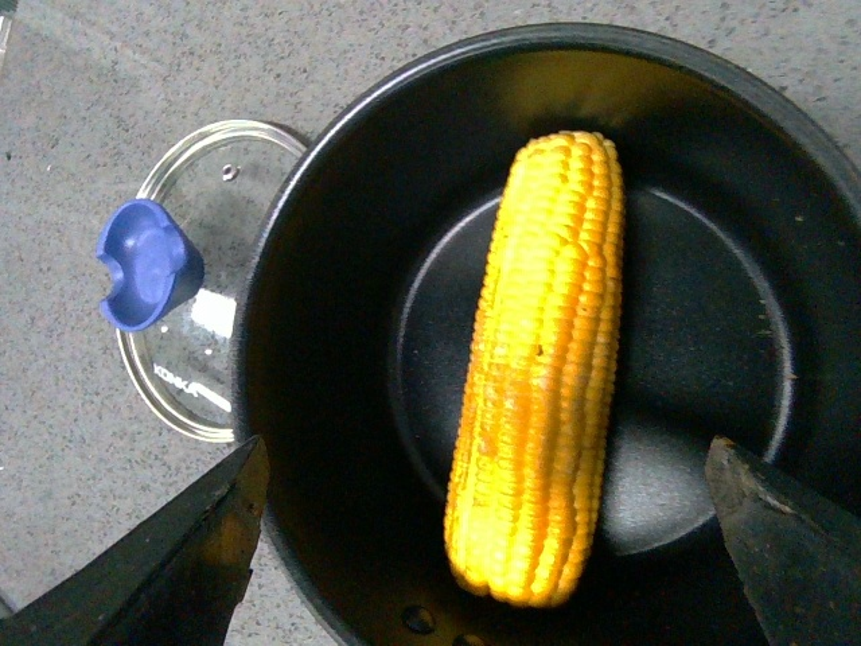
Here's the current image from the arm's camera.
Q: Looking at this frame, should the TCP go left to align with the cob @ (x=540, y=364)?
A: No
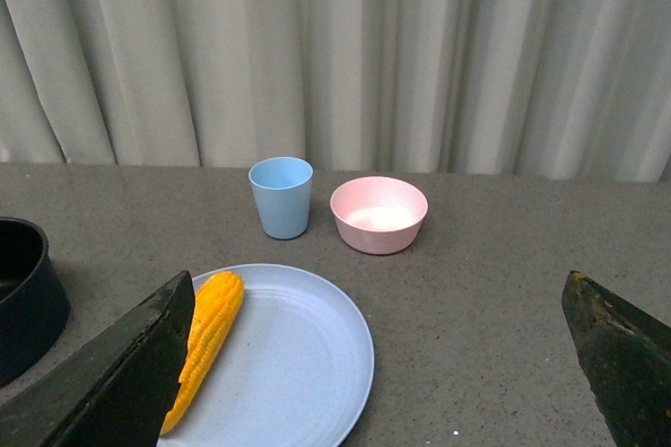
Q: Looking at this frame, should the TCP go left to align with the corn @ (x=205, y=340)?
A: Yes
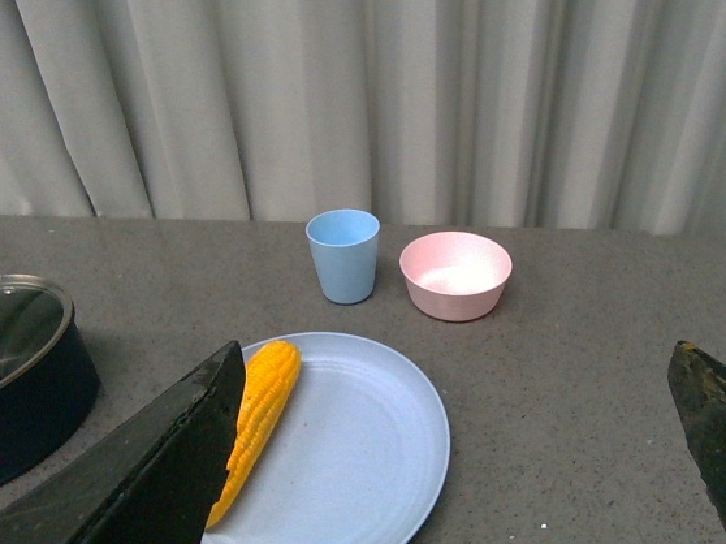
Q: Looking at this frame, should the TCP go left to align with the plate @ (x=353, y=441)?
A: Yes
